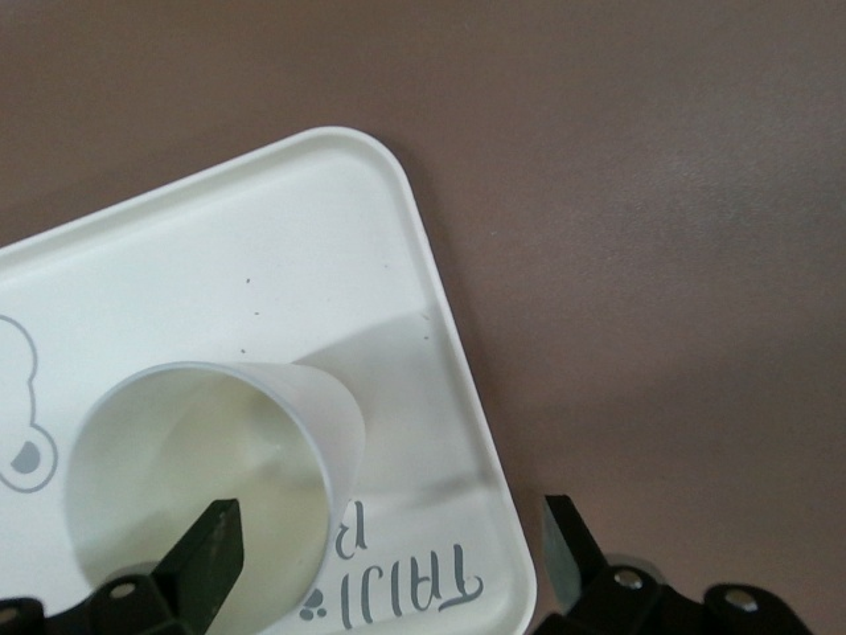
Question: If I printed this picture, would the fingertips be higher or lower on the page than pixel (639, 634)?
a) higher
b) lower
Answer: a

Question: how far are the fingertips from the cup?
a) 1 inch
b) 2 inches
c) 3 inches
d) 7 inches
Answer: c

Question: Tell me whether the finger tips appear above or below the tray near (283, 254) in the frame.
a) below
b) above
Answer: a

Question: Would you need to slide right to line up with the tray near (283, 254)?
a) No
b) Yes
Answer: a

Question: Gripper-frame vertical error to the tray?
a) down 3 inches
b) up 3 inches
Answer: b

